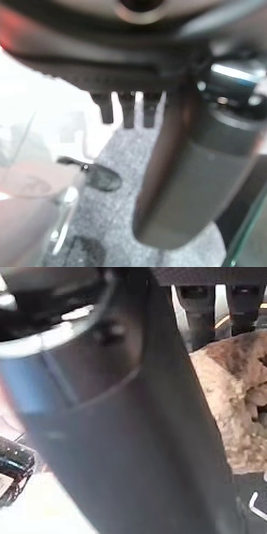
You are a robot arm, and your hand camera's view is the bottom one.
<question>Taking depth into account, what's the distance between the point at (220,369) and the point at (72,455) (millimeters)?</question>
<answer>67 millimeters.</answer>
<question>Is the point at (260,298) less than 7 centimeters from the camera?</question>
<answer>No.</answer>
